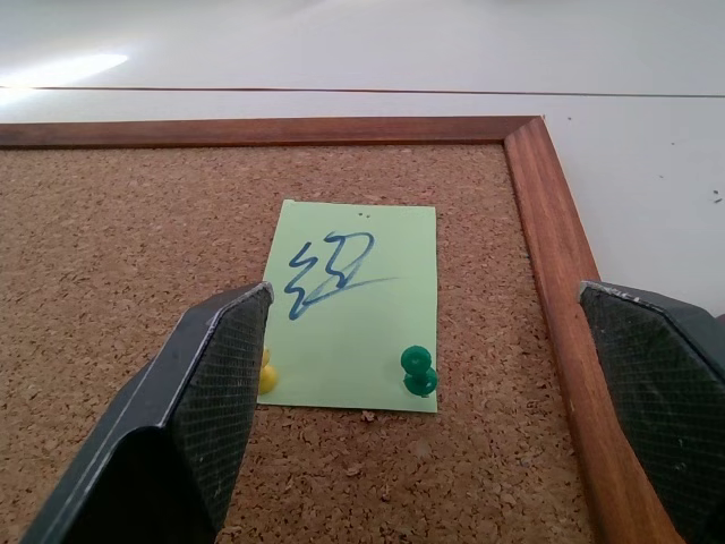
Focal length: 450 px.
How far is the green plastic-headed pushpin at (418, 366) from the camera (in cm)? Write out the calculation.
Actual size ≈ 1.3 cm
Edges: (416, 345), (422, 396)
Size in pixels = √((422 − 416)² + (396 − 345)²) = 51 px
Distance from the camera = focal length × actual size / size in pixels = 450 × 1.3 / 51 = 11.5 cm
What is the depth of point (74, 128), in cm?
19.9
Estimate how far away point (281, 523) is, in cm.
9.8
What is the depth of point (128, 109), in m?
0.219
